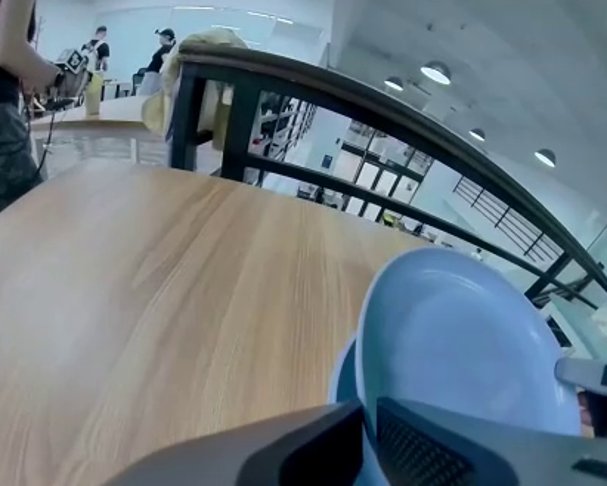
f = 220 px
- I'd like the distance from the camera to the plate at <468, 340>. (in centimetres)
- approx. 14 cm
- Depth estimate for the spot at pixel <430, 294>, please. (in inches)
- approx. 6 in
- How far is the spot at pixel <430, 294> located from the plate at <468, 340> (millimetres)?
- approx. 53 mm
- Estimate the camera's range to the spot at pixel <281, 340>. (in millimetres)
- approx. 197 mm
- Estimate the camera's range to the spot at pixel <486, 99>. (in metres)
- approx. 3.75 m
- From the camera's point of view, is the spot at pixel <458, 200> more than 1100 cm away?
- no
